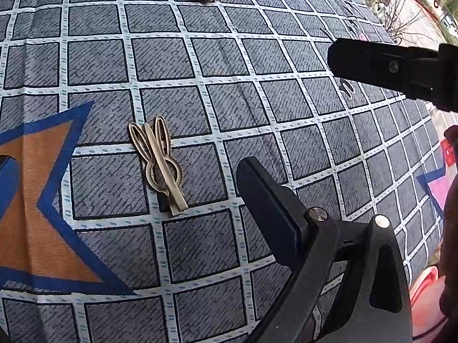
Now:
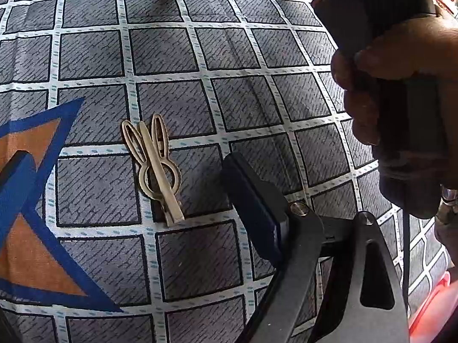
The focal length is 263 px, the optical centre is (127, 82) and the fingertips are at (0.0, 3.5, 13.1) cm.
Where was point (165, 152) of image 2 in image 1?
[168, 151]
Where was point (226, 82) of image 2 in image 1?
[219, 88]
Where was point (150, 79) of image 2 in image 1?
[152, 85]
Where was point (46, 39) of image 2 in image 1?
[53, 46]
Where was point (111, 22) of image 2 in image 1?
[114, 31]
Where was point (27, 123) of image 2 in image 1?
[41, 125]
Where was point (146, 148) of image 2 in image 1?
[151, 147]
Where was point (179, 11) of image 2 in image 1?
[176, 21]
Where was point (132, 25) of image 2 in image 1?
[134, 34]
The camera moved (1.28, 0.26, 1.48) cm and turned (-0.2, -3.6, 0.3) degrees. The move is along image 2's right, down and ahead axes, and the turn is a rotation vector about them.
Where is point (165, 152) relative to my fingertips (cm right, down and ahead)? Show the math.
Match in image 1: (168, 151)
Lens distortion: small
Corrected for the turn = (168, 151) rotated by (0.2, 3.6, -0.3) degrees = (185, 151)
Shift in x = 185 - 165 = 20 px
Pixels from centre = 185 - 127 = 58 px
Depth = (focal length * move right - pixels from centre * move ahead) / shift = (263 * 1.28 - 58 * 1.48) / 20 = (336.64 - 85.84) / 20 = 250.8 / 20 = 12.5 cm
Right of the camera ~ 1.9 cm
Down from the camera ~ 3.5 cm
Offset = (right, down, depth) - fingertips = (1.9, 3.5, 12.5) - (0.0, 3.5, 13.1) = (1.9, 0.0, -0.6) cm
Between the fingers? yes
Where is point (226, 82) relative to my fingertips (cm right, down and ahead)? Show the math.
Match in image 1: (219, 88)
Lens distortion: small
Corrected for the turn = (219, 88) rotated by (0.2, 3.6, -0.3) degrees = (238, 87)
Shift in x = 238 - 226 = 12 px
Pixels from centre = 238 - 127 = 111 px
Depth = (focal length * move right - pixels from centre * move ahead) / shift = (263 * 1.28 - 111 * 1.48) / 12 = (336.64 - 164.28) / 12 = 172.36 / 12 = 14.4 cm
Right of the camera ~ 5.7 cm
Down from the camera ~ 0.0 cm
Offset = (right, down, depth) - fingertips = (5.7, 0.0, 14.4) - (0.0, 3.5, 13.1) = (5.7, -3.5, 1.3) cm
Between the fingers? no
